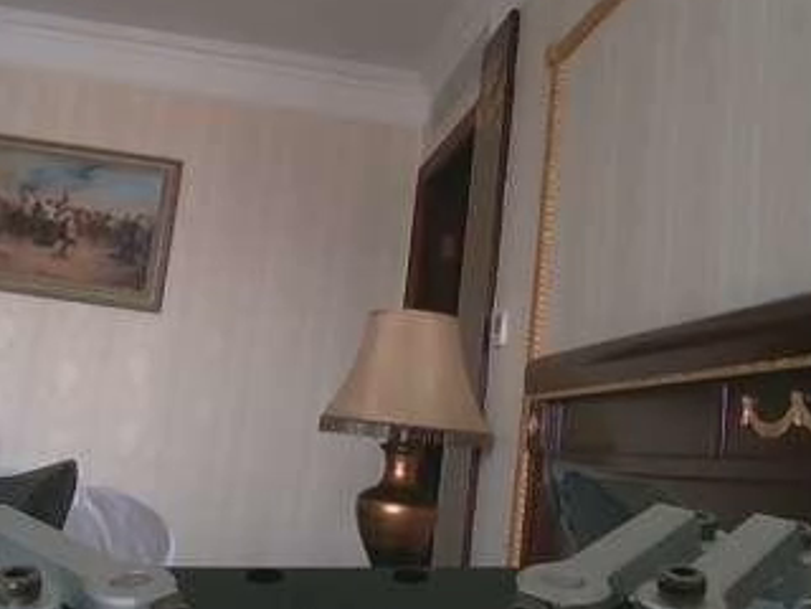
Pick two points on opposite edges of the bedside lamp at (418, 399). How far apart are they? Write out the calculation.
Real size ≈ 53.7 cm
Edges: (358, 523), (456, 322)
Apparent size = √((456 - 358)² + (523 - 322)²) = 224 px
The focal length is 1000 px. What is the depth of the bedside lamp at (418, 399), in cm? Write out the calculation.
Depth = focal length · real size / apparent size = 1000 · 53.7 / 224 = 239.7 cm
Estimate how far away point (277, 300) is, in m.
3.715
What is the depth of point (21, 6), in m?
3.746
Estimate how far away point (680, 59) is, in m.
1.692
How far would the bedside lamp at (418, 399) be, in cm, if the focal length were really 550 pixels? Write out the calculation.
Depth = focal length · real size / apparent size = 550 · 53.7 / 224 = 131.9 cm
